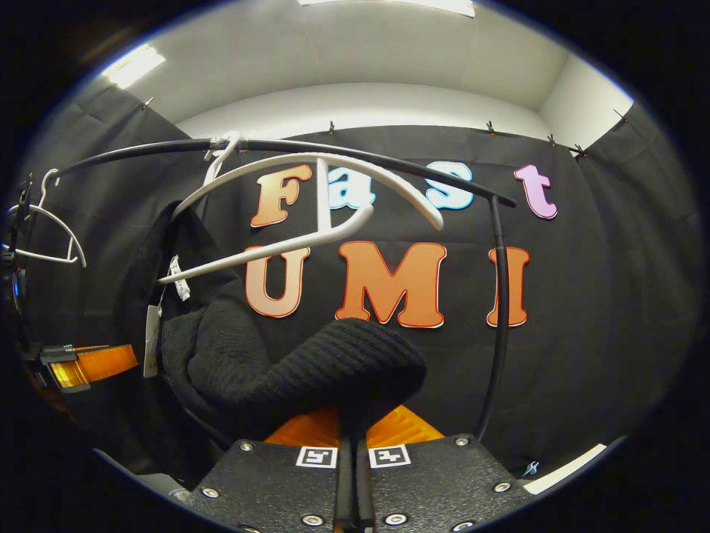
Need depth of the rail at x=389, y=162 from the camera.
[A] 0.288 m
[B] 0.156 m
[A] 0.288 m
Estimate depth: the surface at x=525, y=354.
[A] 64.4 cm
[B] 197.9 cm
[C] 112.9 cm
[A] 64.4 cm
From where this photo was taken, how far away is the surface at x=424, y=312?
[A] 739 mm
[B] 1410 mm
[A] 739 mm
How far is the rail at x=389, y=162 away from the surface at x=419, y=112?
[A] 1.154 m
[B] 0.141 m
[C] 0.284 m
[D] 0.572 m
[A] 1.154 m
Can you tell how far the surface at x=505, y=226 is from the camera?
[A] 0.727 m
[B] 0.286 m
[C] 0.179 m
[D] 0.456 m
[A] 0.727 m
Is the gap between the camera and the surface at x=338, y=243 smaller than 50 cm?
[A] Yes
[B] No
[B] No
